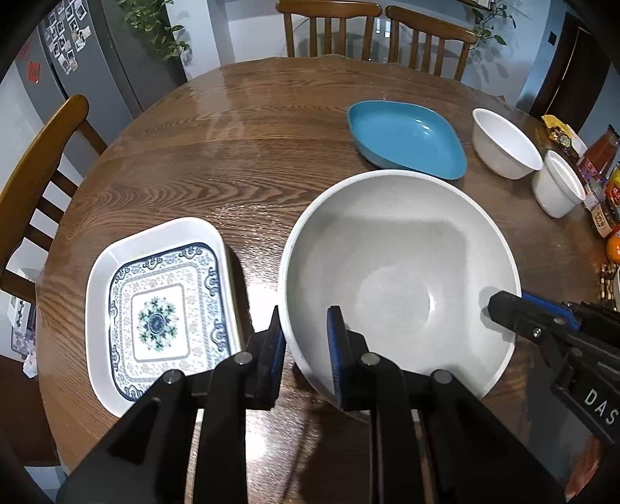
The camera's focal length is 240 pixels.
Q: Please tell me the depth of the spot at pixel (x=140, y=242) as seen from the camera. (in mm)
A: about 169mm
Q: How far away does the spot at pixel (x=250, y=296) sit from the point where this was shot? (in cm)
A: about 17.1cm
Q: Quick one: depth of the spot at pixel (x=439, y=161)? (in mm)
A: about 222mm
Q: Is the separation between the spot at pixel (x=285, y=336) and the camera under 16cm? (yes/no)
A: yes
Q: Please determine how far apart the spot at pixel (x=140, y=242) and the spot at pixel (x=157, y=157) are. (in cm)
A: about 15.6cm
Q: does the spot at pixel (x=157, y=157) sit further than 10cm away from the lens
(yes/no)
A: yes
